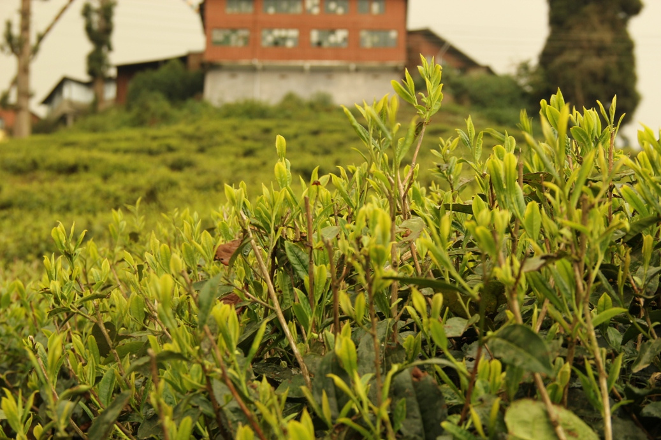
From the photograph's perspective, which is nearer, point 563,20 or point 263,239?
point 263,239

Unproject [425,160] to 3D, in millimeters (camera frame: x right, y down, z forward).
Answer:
(2507, -1582, 14461)

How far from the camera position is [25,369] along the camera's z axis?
187cm

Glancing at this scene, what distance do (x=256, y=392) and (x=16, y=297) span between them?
188 centimetres

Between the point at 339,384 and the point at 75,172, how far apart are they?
1451 centimetres

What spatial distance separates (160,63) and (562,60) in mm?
23856

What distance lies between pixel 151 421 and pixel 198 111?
2939 cm

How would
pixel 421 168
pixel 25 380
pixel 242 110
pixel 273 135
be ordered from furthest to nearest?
pixel 242 110, pixel 273 135, pixel 421 168, pixel 25 380

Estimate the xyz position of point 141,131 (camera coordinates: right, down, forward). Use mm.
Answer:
(-7678, -3594, 22219)

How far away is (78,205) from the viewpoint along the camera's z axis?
9375 mm

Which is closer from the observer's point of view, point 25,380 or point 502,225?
point 502,225

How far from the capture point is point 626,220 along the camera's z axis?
1006mm

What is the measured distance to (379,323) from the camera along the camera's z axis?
887 millimetres

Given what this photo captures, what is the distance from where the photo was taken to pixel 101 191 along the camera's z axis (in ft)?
33.6

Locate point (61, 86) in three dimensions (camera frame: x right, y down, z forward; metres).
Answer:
(-20.10, -9.96, 40.94)

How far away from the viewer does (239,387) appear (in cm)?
74

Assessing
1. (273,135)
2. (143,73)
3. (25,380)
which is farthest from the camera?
(143,73)

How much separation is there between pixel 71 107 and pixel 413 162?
4217cm

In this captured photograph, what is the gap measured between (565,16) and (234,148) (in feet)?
73.1

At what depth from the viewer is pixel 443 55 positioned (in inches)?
1414

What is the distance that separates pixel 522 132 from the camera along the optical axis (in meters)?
0.83

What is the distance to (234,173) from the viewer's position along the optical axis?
1310 centimetres
